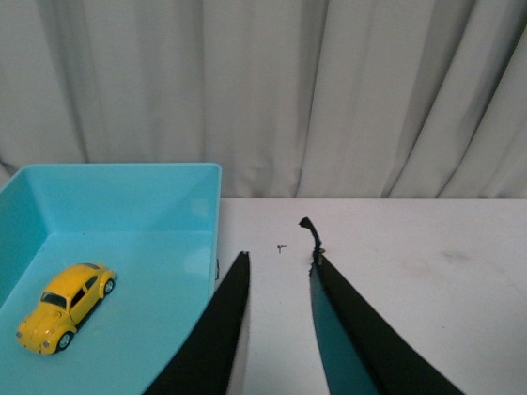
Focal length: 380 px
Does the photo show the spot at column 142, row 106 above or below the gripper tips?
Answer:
The spot at column 142, row 106 appears above the gripper tips in the photo.
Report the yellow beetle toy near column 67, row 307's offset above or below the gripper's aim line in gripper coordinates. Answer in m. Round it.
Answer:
It's 0.22 m down in the gripper's frame.
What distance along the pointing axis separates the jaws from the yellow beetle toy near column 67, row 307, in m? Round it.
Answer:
It's 0.17 m.
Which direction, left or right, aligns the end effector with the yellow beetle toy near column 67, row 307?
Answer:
Left, no doubt.
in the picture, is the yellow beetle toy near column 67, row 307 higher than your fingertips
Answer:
No.
